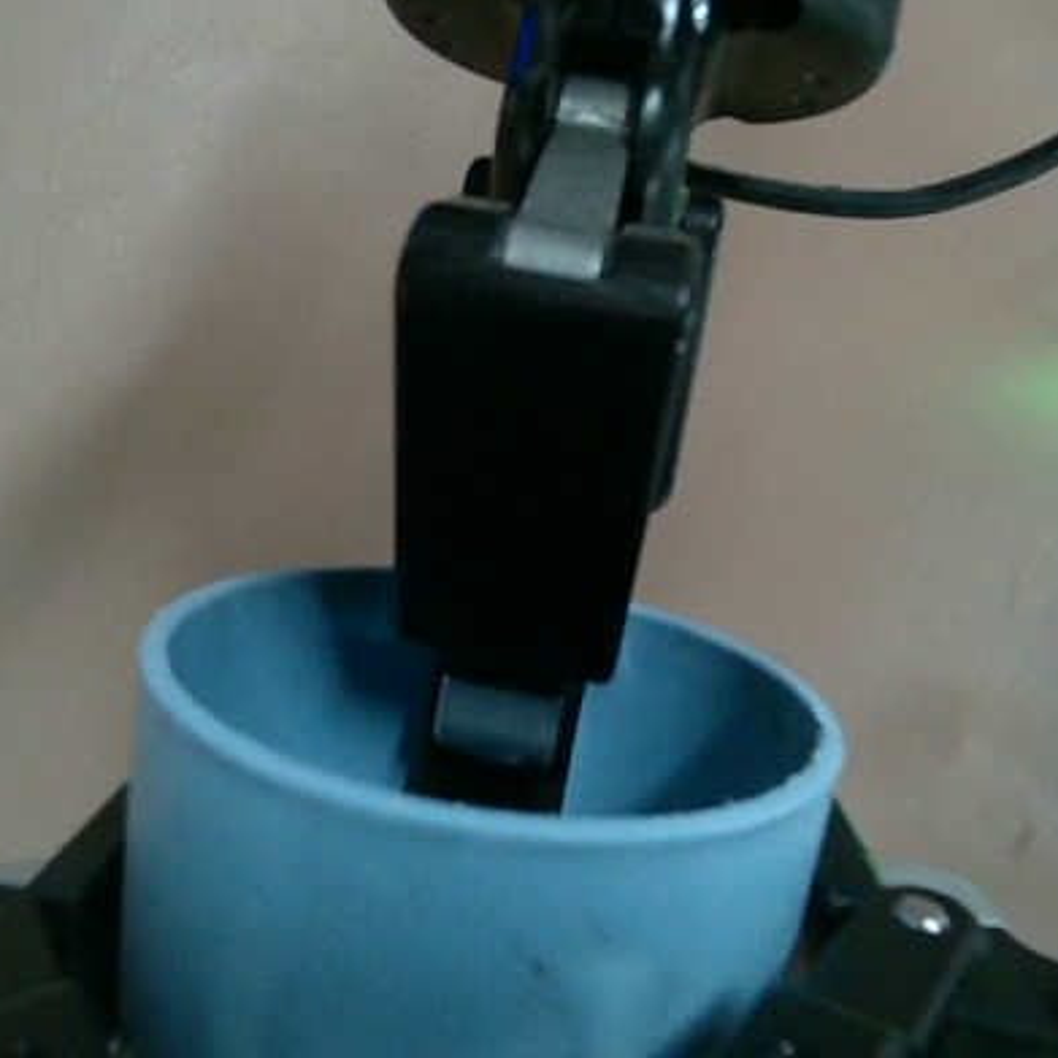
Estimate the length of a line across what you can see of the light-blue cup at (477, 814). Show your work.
Actual span ≈ 7.2 cm
Edges: (128, 814), (826, 814)
Apparent span = 826 − 128 = 698 px
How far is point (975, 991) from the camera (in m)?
0.100
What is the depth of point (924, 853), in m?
0.594
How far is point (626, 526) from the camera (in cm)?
12.0
